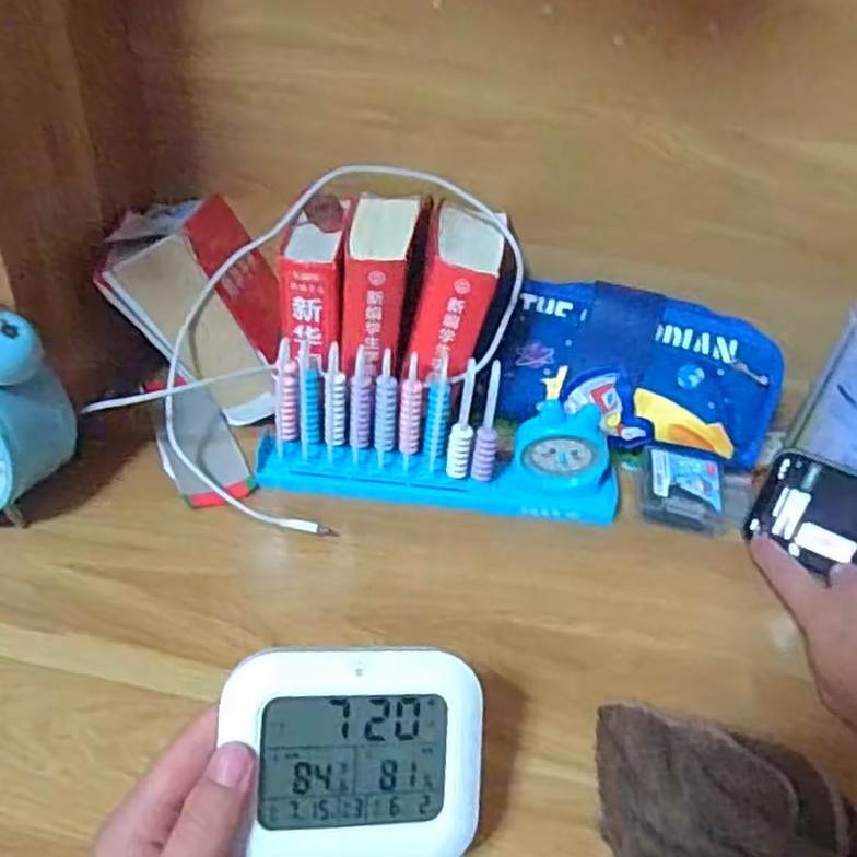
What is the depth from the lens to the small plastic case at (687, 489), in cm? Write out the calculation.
Edge pixels: (683, 449), (683, 529)
Physical size across the view ≈ 5.5 cm
Apparent size = 529 − 449 = 80 px
Focal length ≈ 790 px
Depth = focal length × physical size ÷ apparent size = 790 × 5.5 ÷ 80 = 54.3 cm
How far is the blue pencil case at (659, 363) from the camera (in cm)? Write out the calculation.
Edge pixels: (507, 337), (777, 407)
Physical size across the view ≈ 20.2 cm
Apparent size = √((777 − 507)² + (407 − 337)²) = 279 px
Depth = focal length × physical size ÷ apparent size = 790 × 20.2 ÷ 279 = 57.2 cm
